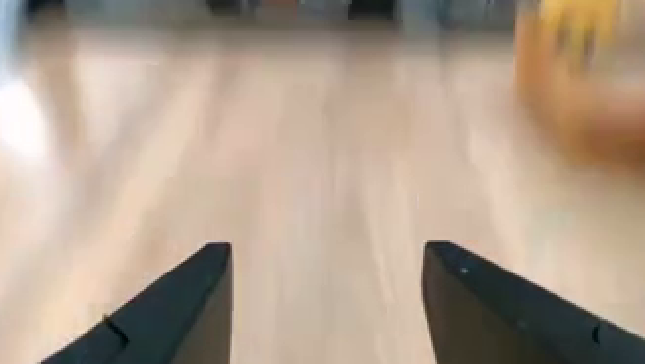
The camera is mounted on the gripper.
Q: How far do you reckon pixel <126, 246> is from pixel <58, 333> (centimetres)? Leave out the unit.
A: 7.2
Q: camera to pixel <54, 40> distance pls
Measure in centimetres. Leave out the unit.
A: 66.6
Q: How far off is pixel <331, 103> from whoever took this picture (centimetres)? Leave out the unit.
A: 53.8
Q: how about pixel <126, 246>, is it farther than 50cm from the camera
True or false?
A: False
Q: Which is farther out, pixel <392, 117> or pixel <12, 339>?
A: pixel <392, 117>
